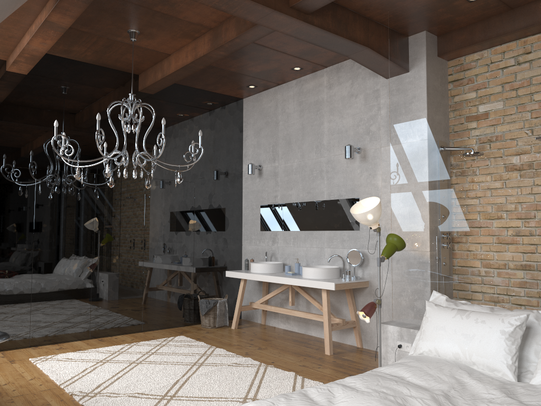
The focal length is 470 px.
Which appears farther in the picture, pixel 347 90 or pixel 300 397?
pixel 347 90

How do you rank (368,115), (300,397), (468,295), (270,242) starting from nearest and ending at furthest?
(300,397), (468,295), (368,115), (270,242)

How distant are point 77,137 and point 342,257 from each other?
136 inches

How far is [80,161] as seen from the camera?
4470mm

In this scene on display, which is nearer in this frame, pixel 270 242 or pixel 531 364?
pixel 531 364

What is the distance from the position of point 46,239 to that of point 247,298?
291 centimetres

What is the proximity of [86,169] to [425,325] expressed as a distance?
428 centimetres

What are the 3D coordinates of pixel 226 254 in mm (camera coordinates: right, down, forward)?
(-652, 754, 6925)

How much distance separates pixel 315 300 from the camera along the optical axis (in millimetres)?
5518

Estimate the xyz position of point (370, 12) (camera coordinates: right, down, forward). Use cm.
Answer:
(94, -180, 443)

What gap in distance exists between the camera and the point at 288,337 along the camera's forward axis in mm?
5775

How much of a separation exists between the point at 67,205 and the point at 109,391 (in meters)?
2.59

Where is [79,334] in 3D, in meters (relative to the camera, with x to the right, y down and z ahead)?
(-2.26, 1.55, 5.55)

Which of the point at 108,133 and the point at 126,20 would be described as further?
the point at 108,133

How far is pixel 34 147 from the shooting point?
534 cm

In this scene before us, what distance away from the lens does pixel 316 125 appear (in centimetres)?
600

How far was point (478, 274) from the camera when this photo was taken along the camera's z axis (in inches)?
143

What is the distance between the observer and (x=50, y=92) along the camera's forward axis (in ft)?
18.0

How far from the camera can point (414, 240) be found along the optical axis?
409 cm

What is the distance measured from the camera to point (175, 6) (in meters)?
4.32

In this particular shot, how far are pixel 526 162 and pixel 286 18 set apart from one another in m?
2.19

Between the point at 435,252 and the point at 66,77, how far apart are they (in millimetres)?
4586

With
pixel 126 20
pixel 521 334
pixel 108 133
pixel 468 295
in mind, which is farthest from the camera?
pixel 108 133
